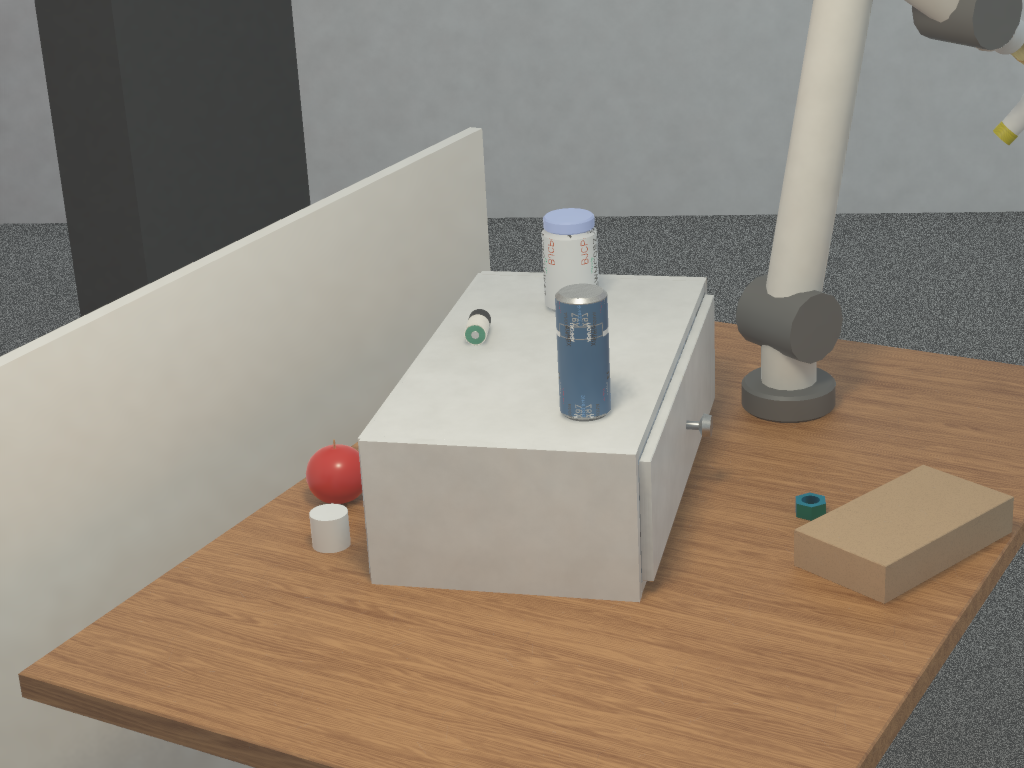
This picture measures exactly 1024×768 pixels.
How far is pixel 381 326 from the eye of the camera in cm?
259.0

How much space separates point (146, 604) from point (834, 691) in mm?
716

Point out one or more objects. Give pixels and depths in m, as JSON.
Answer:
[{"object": "nut", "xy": [810, 506], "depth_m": 2.072}, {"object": "box", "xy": [903, 533], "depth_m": 1.946}]

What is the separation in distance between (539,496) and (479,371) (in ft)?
0.752

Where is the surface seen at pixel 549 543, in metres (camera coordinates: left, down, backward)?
(-0.038, 0.162, -1.927)

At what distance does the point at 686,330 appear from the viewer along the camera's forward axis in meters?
2.183

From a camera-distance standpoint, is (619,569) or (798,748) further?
(619,569)

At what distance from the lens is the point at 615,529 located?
190.4 cm

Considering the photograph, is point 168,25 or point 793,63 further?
point 793,63

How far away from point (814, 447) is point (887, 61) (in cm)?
291.3

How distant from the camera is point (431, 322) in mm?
2704

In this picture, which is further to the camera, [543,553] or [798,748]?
[543,553]

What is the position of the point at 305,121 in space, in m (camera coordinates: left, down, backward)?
(0.565, -0.719, -5.200)

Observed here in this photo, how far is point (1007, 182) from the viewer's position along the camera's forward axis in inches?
198.16

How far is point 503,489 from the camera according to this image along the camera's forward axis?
6.283 ft

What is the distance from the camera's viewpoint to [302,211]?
2413mm

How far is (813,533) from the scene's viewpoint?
1.956m

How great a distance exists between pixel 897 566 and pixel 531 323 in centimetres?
54.6
